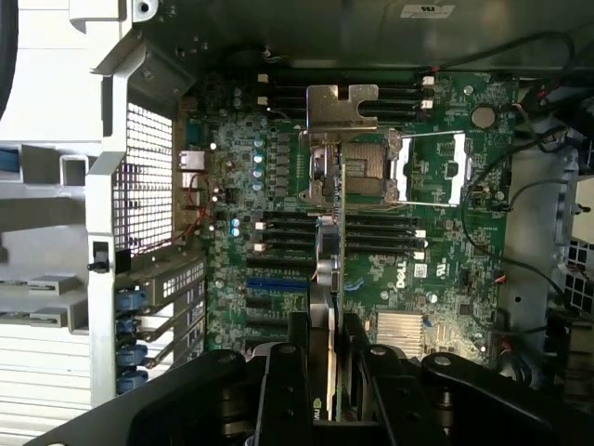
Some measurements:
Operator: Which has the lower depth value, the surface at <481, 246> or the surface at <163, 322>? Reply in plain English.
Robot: The surface at <163, 322>, by the look of it.
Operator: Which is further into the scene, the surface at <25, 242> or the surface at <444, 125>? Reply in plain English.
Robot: The surface at <25, 242> is deeper.
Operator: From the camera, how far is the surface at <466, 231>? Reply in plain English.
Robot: 33.2 centimetres from the camera.
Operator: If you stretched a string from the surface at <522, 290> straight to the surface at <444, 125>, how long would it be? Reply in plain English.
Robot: Estimated: 17.6 centimetres.
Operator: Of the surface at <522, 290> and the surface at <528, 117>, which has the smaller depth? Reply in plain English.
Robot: Pretty sure it's the surface at <528, 117>.
